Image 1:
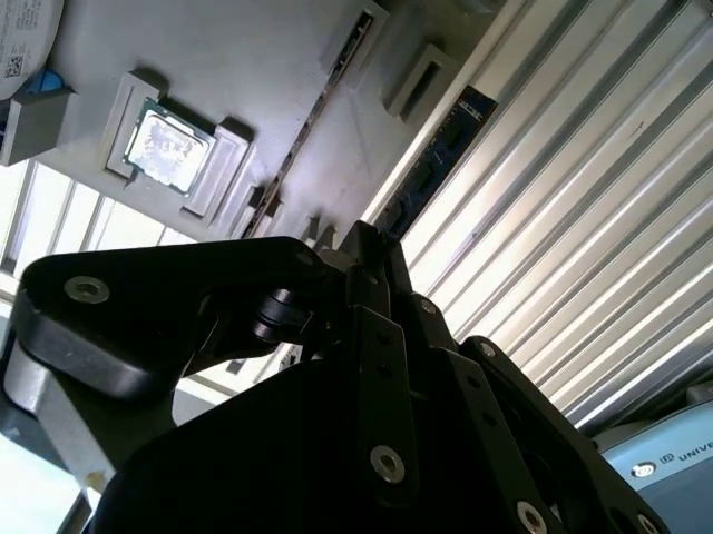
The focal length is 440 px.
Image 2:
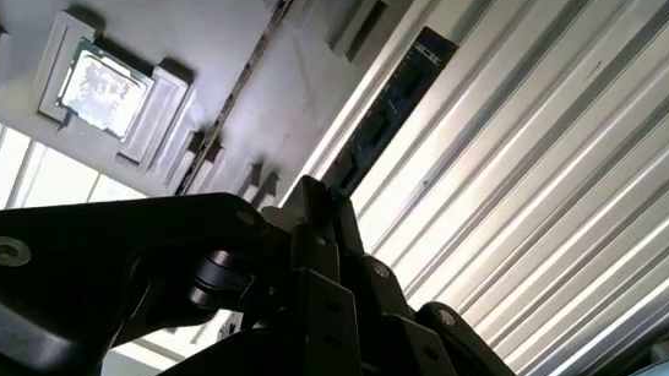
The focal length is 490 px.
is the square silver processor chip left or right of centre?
left

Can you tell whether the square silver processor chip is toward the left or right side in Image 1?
left

